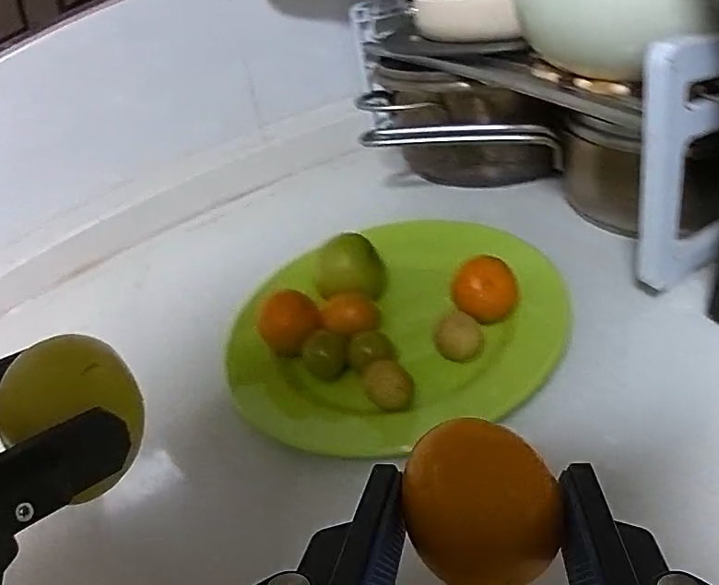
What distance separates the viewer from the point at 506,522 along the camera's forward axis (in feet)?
0.31

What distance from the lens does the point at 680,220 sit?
31.6cm

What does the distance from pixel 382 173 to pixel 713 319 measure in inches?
14.42

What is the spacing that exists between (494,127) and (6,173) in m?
0.49

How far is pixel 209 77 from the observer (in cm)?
55.7

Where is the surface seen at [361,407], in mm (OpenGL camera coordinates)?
(0, -64, -318)

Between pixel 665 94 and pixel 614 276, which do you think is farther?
pixel 614 276

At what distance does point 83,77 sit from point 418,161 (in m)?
0.36

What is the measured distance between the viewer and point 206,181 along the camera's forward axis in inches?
23.41

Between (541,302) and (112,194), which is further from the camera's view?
(112,194)

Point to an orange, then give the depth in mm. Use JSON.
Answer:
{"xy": [483, 505], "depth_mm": 98}

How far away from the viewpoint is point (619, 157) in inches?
14.40

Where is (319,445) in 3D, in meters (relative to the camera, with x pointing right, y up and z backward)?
(-0.022, -0.078, -0.287)

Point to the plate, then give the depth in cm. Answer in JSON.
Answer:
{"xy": [529, 376], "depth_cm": 28.8}

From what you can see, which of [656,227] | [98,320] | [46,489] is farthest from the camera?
[98,320]

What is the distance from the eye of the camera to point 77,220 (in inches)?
22.08

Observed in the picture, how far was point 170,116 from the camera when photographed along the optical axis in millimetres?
560

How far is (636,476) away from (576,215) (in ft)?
0.85

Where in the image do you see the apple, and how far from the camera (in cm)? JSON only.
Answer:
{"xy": [64, 394], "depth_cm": 14.2}

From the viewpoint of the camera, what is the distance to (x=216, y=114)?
58.0 centimetres
